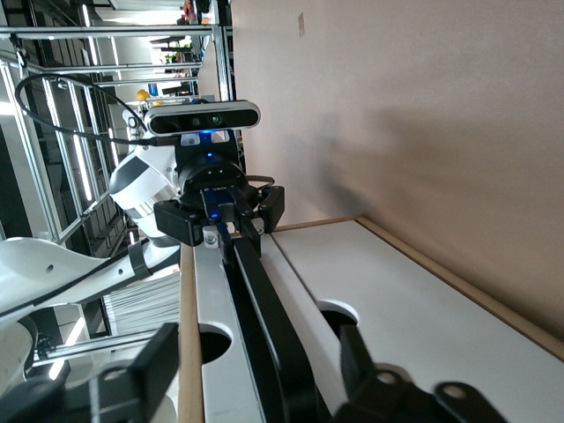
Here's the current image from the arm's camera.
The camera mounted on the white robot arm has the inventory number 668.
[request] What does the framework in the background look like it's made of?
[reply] It looks like it's made of metal.
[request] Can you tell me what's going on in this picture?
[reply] A white robot arm with a camera and a black gripper is reaching over a white surface with round holes, with a metal frame and bright lights behind it.
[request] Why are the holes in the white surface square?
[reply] The holes in the white surface are actually round, not square.
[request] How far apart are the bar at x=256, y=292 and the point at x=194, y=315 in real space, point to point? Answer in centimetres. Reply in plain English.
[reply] The bar at x=256, y=292 and the point at x=194, y=315 sit about 6.3 cm from each other.
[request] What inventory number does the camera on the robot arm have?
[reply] Its inventory number is 668.
